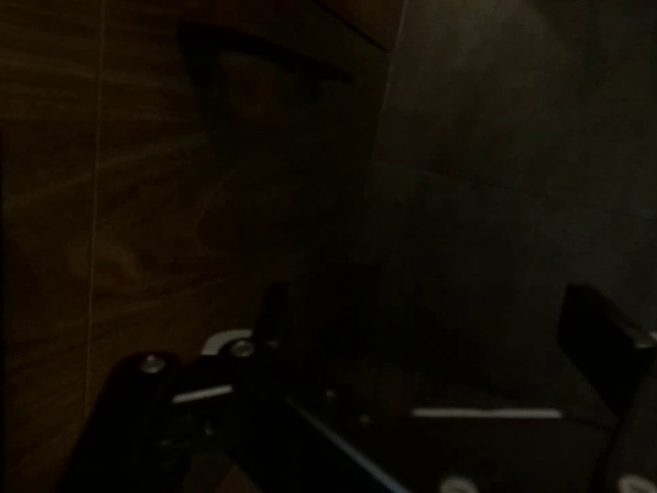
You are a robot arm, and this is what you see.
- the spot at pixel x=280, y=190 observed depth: 44 cm
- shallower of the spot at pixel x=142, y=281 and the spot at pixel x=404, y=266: the spot at pixel x=142, y=281
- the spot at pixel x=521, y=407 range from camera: 81 cm
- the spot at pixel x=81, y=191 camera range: 21 cm
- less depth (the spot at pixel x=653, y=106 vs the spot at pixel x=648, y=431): the spot at pixel x=648, y=431
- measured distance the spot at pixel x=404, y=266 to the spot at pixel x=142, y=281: 64 cm
